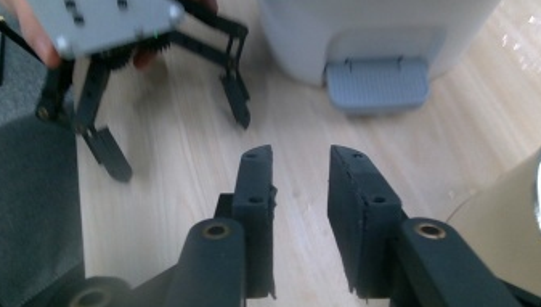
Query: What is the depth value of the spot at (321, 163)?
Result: 25.0 cm
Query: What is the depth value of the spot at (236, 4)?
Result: 32.1 cm
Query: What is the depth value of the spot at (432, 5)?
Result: 19.5 cm
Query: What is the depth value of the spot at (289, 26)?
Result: 22.5 cm
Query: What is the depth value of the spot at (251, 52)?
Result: 29.6 cm
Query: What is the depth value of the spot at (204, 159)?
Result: 25.8 cm
